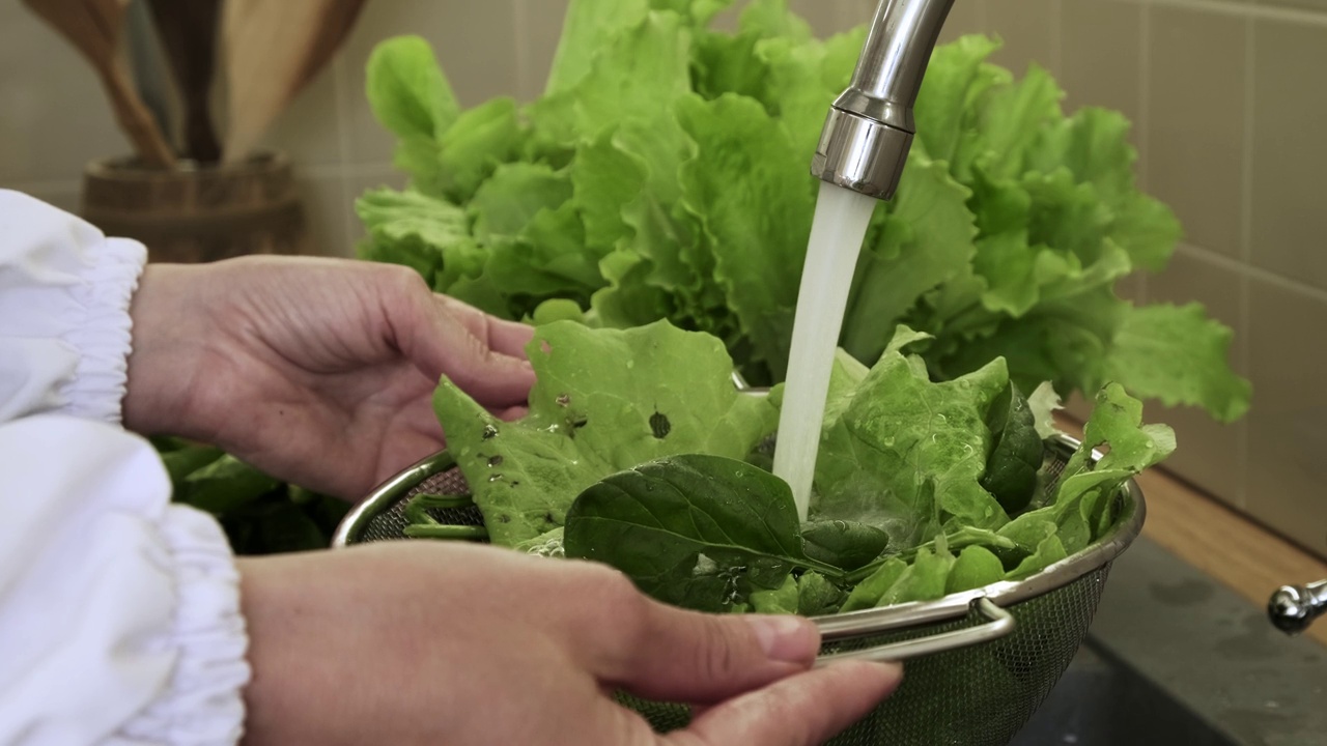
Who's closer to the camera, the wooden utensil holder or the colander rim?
That would be the colander rim.

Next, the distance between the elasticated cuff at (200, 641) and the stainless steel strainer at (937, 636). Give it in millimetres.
I get 187 millimetres.

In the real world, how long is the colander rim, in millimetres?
It's about 216 millimetres long.

